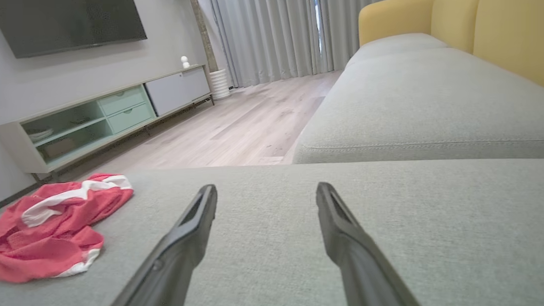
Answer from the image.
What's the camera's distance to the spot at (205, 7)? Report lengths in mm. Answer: Roughly 3454 mm from the viewpoint.
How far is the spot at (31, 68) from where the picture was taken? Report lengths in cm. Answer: Its depth is about 172.5 cm.
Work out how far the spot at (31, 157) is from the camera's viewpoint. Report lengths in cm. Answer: Close to 151.4 cm.
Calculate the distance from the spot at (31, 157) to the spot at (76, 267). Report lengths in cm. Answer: My estimate is 186.3 cm.
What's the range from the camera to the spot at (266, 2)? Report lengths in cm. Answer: 339.2 cm from the camera.
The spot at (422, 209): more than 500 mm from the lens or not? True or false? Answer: False.
